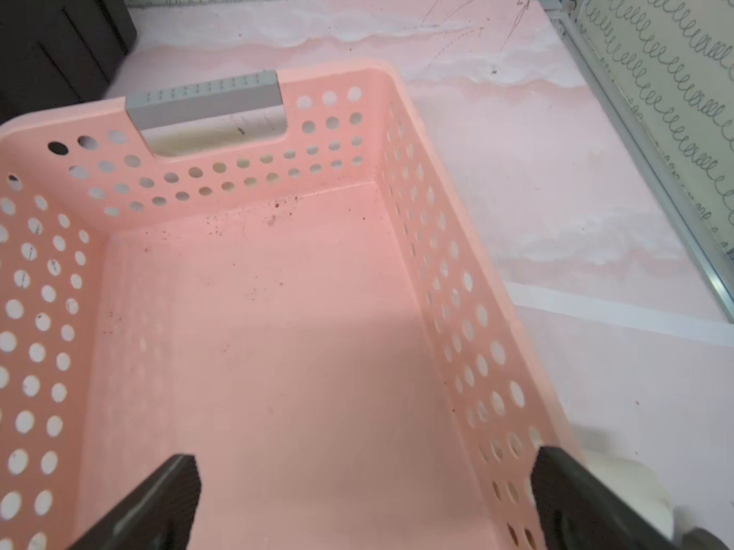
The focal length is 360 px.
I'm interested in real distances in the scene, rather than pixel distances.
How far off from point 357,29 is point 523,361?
354 mm

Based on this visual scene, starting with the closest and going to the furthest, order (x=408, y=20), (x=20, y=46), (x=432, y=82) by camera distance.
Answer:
(x=20, y=46)
(x=432, y=82)
(x=408, y=20)

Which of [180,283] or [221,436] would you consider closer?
[221,436]

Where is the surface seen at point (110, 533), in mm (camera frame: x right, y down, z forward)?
(-47, 44, 66)

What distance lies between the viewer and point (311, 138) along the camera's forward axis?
0.221 m

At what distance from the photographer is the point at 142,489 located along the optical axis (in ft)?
0.248

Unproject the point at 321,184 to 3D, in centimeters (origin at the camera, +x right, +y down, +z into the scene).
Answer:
(-3.3, -6.1, 25.7)

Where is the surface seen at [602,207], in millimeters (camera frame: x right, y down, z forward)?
(171, -46, 260)

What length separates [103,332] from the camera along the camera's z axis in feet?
0.689

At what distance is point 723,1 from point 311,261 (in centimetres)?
37.5

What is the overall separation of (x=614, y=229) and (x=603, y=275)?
0.128 feet

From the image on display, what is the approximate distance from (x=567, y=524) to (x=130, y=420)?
0.203m

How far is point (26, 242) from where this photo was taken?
0.571 feet

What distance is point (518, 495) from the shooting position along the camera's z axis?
145mm

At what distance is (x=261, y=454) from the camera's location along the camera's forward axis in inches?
7.22

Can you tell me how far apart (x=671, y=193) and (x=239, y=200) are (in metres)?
0.348

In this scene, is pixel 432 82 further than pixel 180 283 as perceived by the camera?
Yes

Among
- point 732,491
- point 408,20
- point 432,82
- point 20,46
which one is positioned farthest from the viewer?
point 408,20

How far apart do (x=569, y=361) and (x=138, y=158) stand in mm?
272

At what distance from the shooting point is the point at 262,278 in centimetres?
22.9

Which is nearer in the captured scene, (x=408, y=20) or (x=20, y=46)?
(x=20, y=46)

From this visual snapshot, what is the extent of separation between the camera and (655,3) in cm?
33.8

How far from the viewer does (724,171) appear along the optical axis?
0.294 m
